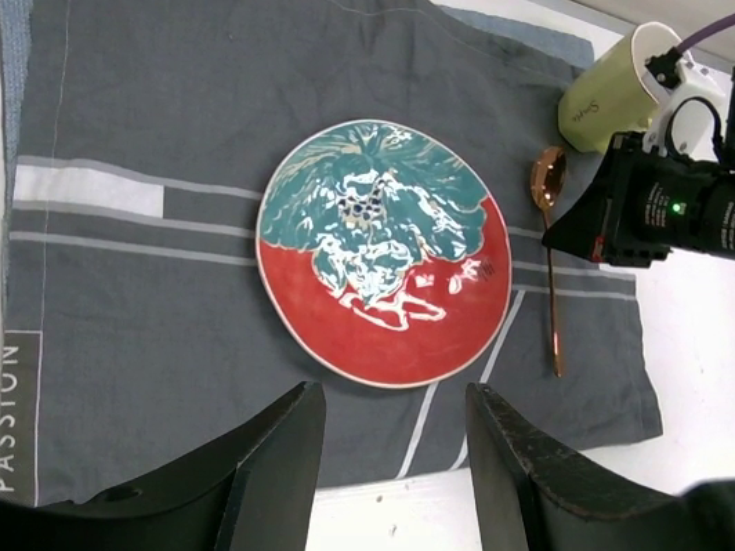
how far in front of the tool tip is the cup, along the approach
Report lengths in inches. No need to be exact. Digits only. 15
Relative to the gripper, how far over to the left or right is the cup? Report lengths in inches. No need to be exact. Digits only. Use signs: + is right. 7
